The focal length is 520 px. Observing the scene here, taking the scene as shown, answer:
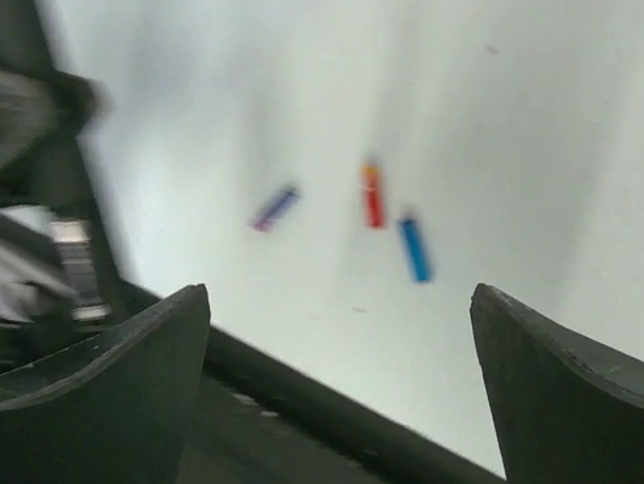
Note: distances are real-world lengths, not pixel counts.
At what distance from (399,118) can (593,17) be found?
0.13 metres

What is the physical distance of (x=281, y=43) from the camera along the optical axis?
1.305ft

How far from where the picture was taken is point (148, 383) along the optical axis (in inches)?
4.20

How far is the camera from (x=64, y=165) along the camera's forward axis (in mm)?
206

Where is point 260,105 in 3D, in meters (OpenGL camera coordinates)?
(-0.049, 0.108, -0.408)

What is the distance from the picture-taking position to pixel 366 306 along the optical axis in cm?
35.7

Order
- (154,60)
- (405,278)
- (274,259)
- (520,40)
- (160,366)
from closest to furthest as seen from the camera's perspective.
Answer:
1. (160,366)
2. (520,40)
3. (405,278)
4. (274,259)
5. (154,60)

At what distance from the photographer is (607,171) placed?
275mm

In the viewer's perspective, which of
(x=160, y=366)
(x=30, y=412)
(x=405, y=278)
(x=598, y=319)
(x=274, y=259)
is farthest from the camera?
(x=274, y=259)

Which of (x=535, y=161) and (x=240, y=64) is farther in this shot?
(x=240, y=64)

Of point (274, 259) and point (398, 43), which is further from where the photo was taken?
point (274, 259)

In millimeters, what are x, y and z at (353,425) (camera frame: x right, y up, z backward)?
(23, -131, -366)

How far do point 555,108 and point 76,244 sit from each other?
10.22 inches

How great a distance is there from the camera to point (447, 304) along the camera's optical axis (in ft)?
1.07

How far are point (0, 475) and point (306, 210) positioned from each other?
327 millimetres

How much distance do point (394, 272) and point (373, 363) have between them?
0.217 feet

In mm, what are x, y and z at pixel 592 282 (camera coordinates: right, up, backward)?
(151, -23, -280)

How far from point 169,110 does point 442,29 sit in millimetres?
256

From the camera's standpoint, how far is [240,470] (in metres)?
0.41

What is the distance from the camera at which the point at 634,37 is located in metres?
0.27

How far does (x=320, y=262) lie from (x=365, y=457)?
0.14m

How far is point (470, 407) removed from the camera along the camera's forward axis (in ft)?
1.04

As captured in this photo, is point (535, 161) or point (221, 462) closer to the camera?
point (535, 161)
